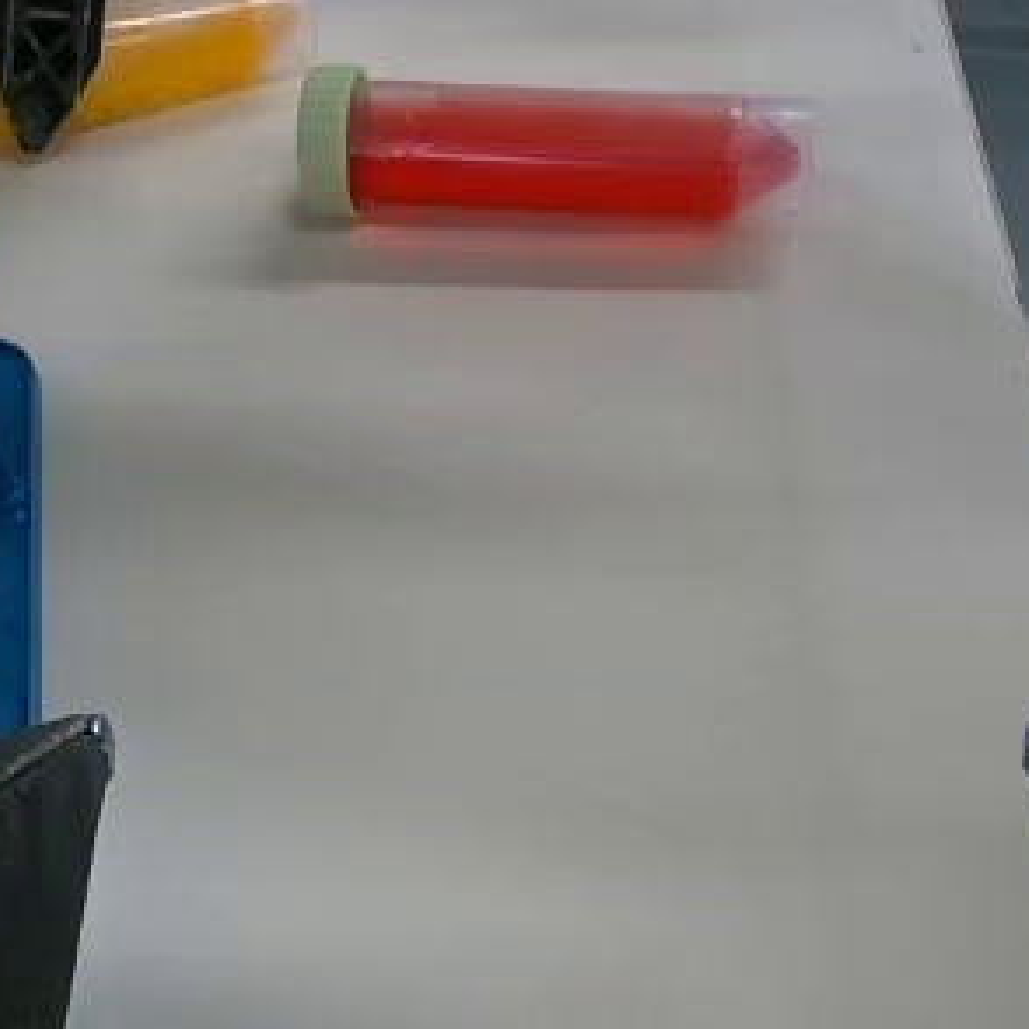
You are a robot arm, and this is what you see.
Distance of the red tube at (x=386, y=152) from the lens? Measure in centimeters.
roughly 31.8 centimeters

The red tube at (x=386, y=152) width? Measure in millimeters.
roughly 26 millimeters

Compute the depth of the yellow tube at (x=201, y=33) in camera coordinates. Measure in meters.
roughly 0.355 meters

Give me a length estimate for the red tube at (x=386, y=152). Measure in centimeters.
roughly 11.3 centimeters

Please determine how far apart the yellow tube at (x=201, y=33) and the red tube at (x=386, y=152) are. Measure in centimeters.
roughly 7.8 centimeters

